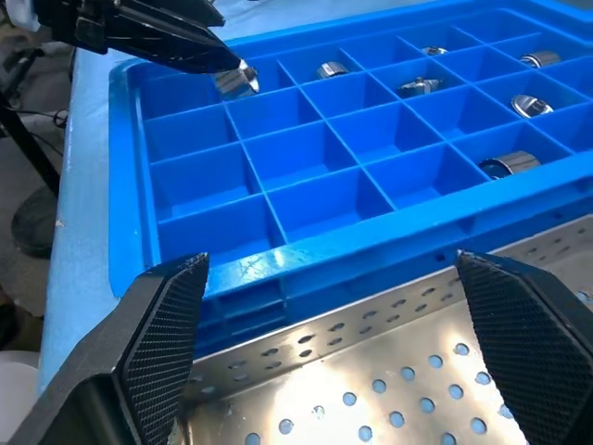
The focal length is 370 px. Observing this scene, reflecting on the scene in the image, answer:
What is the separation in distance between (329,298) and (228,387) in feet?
0.193

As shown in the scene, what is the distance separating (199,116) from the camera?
0.247m

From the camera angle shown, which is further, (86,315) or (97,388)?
(86,315)

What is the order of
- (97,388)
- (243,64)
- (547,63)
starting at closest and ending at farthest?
(97,388), (243,64), (547,63)

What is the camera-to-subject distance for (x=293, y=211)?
21.2 cm

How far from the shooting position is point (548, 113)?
0.227m

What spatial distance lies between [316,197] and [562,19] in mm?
259

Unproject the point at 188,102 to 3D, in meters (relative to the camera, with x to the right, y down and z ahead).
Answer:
(-0.078, -0.092, 0.280)

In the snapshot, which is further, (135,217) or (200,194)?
(200,194)

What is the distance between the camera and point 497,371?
81 millimetres

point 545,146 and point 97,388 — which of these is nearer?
point 97,388

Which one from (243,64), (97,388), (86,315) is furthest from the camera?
(243,64)

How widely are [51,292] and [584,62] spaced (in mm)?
400

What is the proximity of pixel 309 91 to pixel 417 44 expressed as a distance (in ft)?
0.449

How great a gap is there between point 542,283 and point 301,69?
288mm

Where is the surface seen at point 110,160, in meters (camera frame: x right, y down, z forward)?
(-0.093, -0.032, 0.190)

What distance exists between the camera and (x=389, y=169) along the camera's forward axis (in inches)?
8.46

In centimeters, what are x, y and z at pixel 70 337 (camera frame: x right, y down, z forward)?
(-11.6, 6.2, 19.2)

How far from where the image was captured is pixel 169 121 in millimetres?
244

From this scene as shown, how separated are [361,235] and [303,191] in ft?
0.212

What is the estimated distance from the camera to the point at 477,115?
0.847 ft

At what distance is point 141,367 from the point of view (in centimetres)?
6.3

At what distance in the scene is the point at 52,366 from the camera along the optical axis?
183mm
